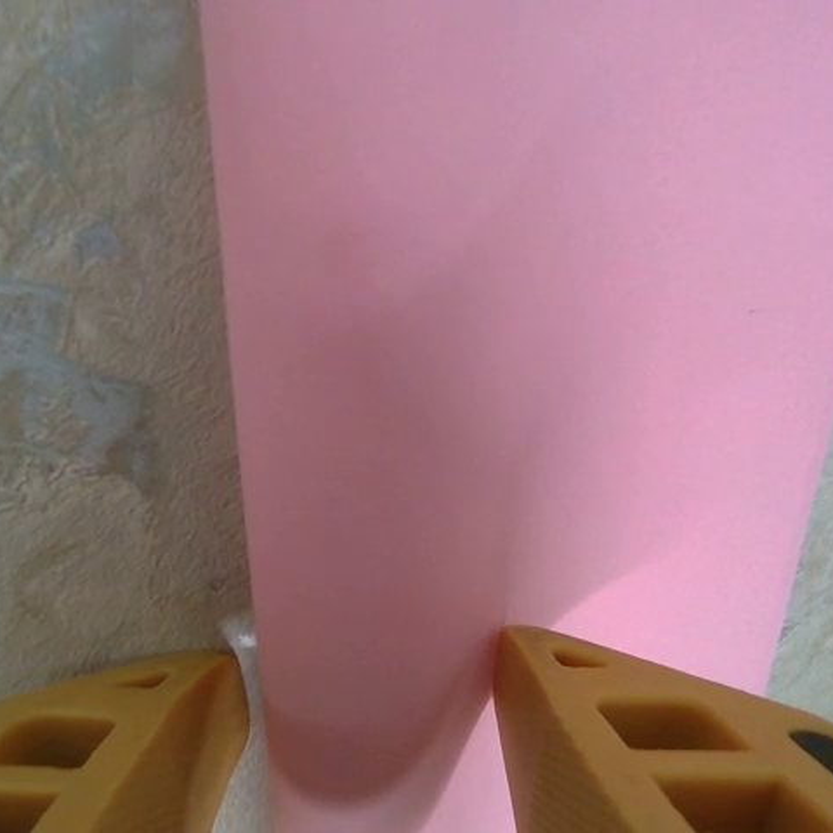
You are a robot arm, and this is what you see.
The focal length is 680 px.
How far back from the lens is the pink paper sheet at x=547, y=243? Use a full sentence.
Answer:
The pink paper sheet is at a depth of 76 mm.
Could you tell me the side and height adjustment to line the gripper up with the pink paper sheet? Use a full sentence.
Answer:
In the plane normal to the approach direction, the tool must move to align with the pink paper sheet by 22 mm to the right and 56 mm up.
